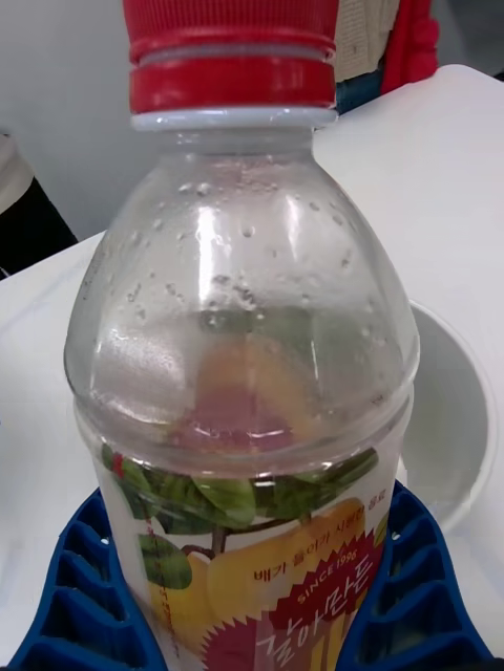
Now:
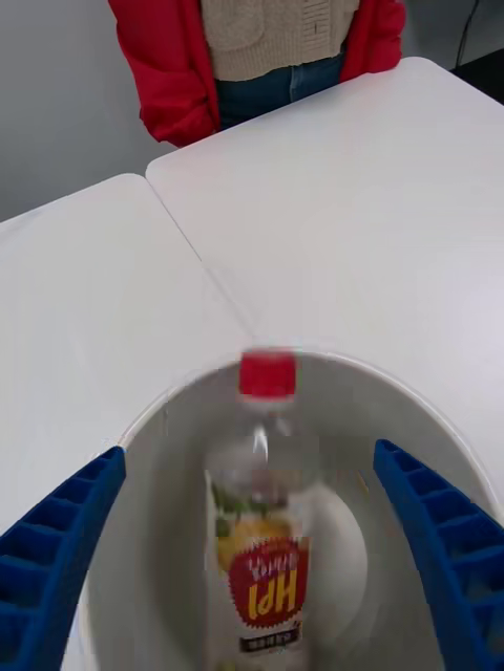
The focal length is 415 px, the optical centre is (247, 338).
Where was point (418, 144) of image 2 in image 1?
[453, 140]
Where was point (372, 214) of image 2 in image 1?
[410, 204]
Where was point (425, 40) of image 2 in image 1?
[473, 45]
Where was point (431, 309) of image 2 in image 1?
[463, 281]
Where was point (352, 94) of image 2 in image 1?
[392, 103]
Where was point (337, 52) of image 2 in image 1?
[375, 68]
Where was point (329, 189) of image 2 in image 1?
[371, 186]
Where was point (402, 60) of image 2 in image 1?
[440, 67]
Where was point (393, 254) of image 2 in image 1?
[429, 236]
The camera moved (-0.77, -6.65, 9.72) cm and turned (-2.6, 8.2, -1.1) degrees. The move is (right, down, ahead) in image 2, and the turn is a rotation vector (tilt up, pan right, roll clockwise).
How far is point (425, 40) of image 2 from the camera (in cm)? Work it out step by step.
Same point in image 1: (473, 45)
Lens distortion: too large to triangulate
Depth by eye ≈ 153.7 cm
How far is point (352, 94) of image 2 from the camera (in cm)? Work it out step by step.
Same point in image 1: (392, 103)
Lens distortion: small
Corrected for the turn = (392, 103) rotated by (2.6, -8.2, 1.1) degrees = (336, 90)
Disparity in x = 336 − 352 = -16 px
Pixels from centre = 336 − 247 = 89 px
Depth = (focal length × move right − pixels from centre × move ahead) / disparity = (415 × (-0.77) − 89 × 9.72) / (-16) = (-319.55 − 865.08) / (-16) = -1184.63 / (-16) = 74.0 cm
